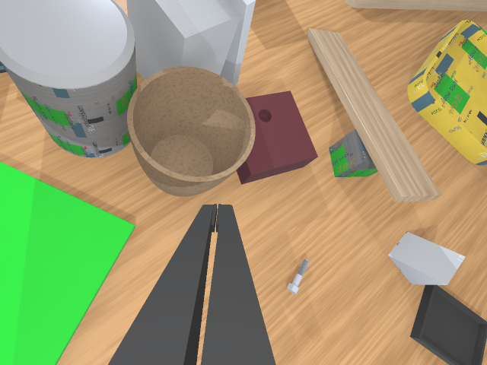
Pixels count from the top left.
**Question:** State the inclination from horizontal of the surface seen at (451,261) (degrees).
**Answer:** around 47 degrees

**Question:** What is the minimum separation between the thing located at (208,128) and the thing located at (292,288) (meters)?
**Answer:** around 0.109 m

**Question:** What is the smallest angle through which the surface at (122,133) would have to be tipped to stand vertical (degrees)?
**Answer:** around 0 degrees

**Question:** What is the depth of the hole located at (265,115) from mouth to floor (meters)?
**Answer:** around 0.008 m

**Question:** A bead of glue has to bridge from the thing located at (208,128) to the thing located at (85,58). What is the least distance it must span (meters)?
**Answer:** around 0.005 m

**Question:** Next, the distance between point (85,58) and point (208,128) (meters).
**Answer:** around 0.121 m

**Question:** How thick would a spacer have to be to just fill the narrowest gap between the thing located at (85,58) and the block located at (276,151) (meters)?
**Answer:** around 0.075 m

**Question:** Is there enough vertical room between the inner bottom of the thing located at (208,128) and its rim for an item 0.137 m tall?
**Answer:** no

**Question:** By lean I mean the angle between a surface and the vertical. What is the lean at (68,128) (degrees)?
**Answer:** around 0 degrees

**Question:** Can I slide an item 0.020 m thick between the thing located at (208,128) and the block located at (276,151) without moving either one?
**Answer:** no

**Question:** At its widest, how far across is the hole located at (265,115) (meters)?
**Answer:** around 0.014 m

